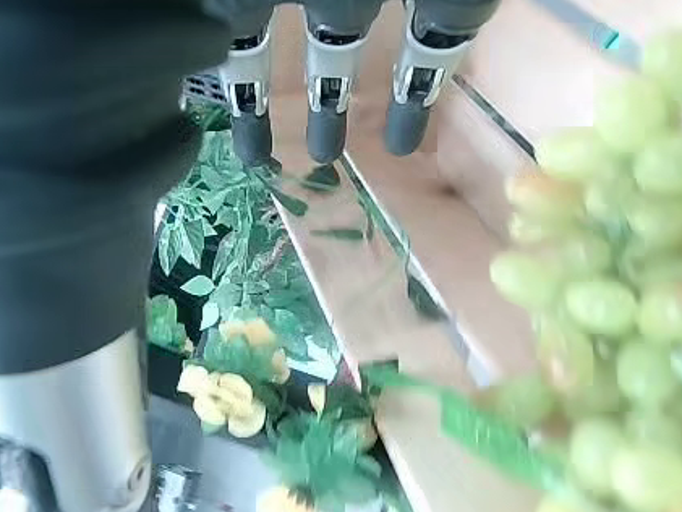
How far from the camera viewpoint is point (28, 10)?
41 millimetres

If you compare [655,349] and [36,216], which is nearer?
[36,216]

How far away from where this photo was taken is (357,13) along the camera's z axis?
0.388 feet

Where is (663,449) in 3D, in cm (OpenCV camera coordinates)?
(7.4, 4.5, 13.1)

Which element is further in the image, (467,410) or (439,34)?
(467,410)

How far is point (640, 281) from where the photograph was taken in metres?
0.14

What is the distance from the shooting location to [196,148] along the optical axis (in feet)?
0.21

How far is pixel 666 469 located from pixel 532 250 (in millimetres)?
64

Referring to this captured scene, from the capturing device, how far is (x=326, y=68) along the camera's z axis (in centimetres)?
15.6

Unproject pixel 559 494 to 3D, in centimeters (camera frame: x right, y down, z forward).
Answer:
(5.8, 6.4, 14.6)

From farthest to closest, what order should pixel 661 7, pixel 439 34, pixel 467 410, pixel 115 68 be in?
pixel 661 7 > pixel 467 410 > pixel 439 34 > pixel 115 68

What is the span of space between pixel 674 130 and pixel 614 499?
0.303 ft

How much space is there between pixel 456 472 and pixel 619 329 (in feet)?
0.22

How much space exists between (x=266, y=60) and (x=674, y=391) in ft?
0.45

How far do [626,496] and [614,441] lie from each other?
1.3 centimetres

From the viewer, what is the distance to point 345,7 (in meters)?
0.09

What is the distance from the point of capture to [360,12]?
0.12 metres

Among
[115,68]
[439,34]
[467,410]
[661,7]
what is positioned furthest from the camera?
[661,7]

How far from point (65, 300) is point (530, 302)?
0.14 meters

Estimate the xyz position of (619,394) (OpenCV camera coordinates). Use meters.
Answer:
(0.070, 0.036, 0.144)

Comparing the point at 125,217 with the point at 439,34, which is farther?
the point at 439,34

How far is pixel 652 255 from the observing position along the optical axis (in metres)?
0.14

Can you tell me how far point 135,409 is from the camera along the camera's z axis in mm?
78
